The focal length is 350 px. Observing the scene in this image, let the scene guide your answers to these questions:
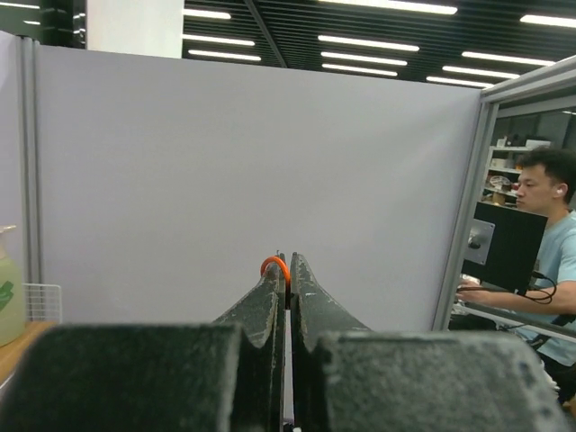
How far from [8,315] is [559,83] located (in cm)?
93.1

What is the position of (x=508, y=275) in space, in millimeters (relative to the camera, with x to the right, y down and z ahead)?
(538, 148, 875)

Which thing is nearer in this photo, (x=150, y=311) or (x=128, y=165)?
(x=128, y=165)

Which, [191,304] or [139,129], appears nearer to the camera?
[139,129]

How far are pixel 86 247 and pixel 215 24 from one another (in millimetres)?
2828

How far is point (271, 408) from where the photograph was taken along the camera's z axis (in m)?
0.07

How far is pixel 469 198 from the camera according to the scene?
0.76 m

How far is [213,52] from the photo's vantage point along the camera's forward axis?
138.15 inches

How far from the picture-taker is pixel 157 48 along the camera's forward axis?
128.9cm

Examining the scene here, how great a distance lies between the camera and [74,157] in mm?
843

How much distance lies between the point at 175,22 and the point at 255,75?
2.587ft

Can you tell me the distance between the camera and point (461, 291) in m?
0.98

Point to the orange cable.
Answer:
(286, 272)

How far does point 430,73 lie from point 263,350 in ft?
12.53

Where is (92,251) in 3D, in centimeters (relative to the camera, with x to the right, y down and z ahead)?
(-50.9, 8.8, 88.6)

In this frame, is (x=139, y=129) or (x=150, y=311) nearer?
(x=139, y=129)

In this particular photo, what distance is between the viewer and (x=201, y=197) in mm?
833

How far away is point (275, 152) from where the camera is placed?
0.80 metres
